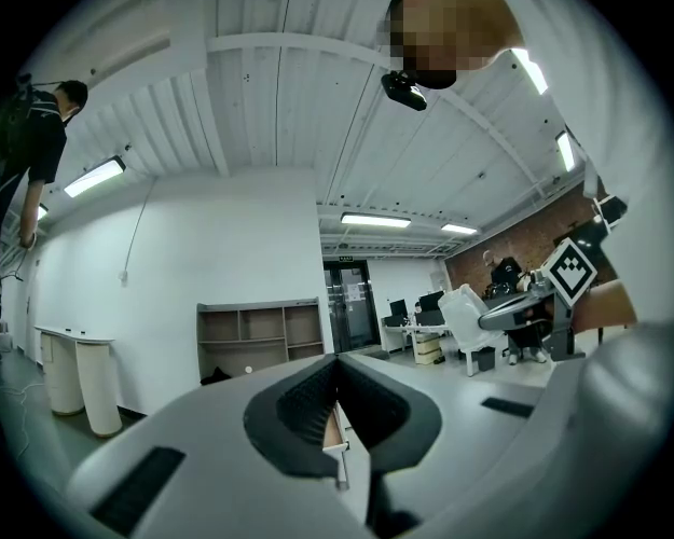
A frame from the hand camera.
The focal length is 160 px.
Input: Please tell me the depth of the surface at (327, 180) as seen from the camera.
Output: ~2.1 m
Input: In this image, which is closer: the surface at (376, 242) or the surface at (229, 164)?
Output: the surface at (229, 164)
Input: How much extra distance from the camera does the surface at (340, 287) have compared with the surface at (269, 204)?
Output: ~3.1 m
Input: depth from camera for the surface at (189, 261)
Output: ~1.1 m
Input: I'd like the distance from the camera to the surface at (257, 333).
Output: ~1.1 m
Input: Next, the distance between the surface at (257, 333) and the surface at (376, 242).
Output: ~3.4 m
